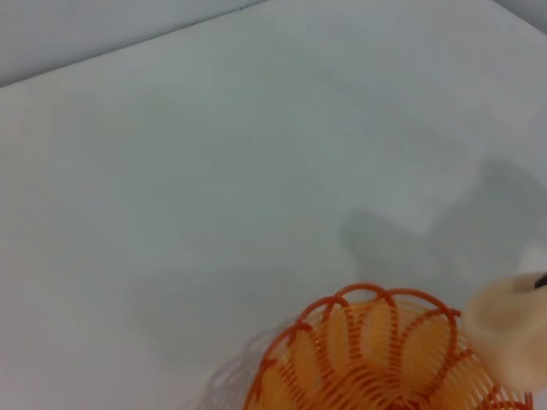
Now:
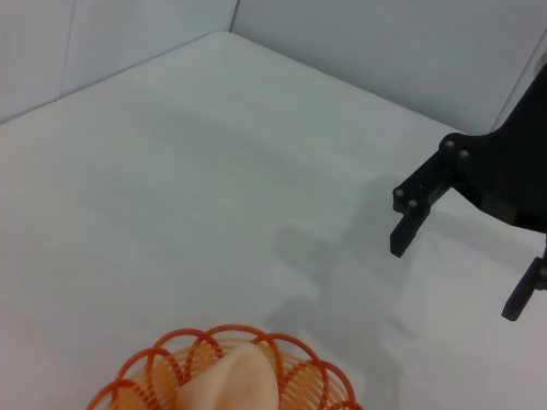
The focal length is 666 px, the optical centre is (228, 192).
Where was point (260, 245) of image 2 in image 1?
[432, 203]
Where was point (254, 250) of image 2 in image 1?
[426, 208]
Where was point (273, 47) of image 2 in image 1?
out of view
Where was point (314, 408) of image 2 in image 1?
[480, 397]
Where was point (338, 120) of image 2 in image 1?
[531, 79]
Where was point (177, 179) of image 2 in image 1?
[355, 115]
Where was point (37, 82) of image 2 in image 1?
out of view
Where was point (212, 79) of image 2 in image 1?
[402, 9]
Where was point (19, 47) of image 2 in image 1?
out of view
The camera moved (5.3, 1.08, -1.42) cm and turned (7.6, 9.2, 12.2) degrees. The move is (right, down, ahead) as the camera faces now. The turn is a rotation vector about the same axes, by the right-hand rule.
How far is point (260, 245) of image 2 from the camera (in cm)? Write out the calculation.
In image 1: (432, 203)
Lens distortion: small
Without the rotation = (432, 203) rotated by (-7.6, -9.2, -12.2) degrees = (328, 258)
Disparity in x = 328 - 260 = 68 px
Pixels from centre = 328 - 228 = 100 px
Depth = (focal length * move right - pixels from centre * move ahead) / disparity = (666 * 5.3 - 100 * (-1.42)) / 68 = (3529.8 - (-142)) / 68 = 3671.8 / 68 = 54.0 cm
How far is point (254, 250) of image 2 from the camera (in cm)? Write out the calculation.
In image 1: (426, 208)
Lens distortion: small
Without the rotation = (426, 208) rotated by (-7.6, -9.2, -12.2) degrees = (324, 264)
Disparity in x = 324 - 254 = 70 px
Pixels from centre = 324 - 228 = 96 px
Depth = (focal length * move right - pixels from centre * move ahead) / disparity = (666 * 5.3 - 96 * (-1.42)) / 70 = (3529.8 - (-136.32)) / 70 = 3666.12 / 70 = 52.4 cm
